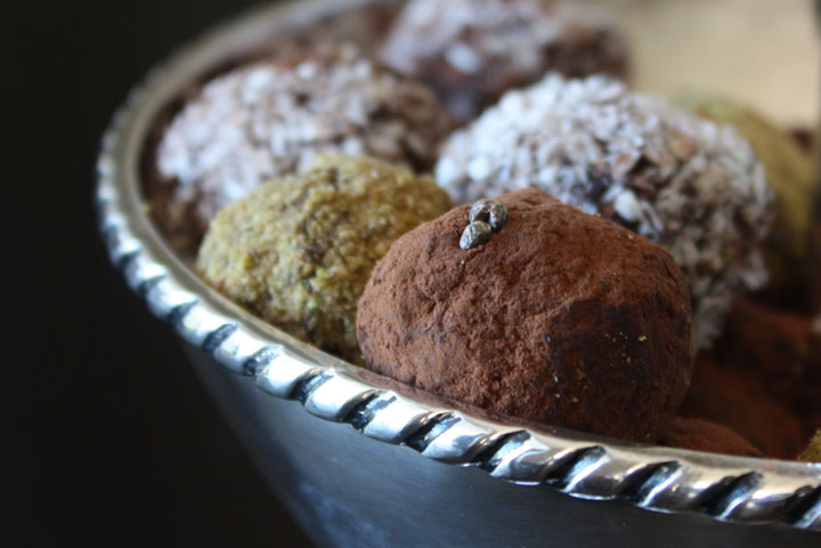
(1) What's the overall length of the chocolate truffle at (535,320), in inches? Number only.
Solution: 1.2
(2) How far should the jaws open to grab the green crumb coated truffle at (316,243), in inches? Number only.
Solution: 1.0
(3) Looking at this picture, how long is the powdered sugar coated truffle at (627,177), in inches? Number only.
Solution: 1.4
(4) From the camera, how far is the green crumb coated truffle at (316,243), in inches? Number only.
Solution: 5.6
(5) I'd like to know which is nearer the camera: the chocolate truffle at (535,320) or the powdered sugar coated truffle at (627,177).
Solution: chocolate truffle
